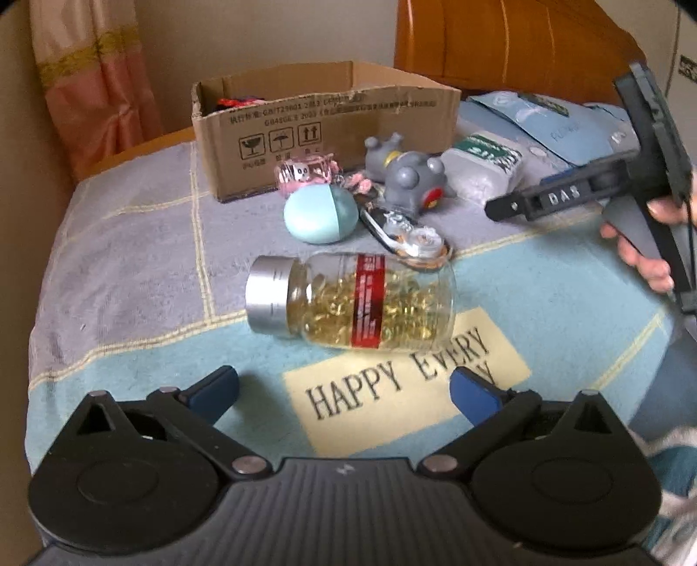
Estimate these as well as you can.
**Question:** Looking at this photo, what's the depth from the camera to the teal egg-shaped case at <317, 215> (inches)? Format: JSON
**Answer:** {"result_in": 8.2}

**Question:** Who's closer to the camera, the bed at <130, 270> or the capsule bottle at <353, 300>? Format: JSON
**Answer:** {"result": "capsule bottle"}

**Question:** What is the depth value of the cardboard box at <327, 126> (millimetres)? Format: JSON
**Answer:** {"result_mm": 243}

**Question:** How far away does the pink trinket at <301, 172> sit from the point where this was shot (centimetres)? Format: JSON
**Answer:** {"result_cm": 24.2}

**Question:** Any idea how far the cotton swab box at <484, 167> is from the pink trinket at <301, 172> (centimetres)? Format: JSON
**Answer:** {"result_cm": 14.6}

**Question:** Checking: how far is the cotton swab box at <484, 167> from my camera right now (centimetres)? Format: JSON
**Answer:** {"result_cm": 22.8}

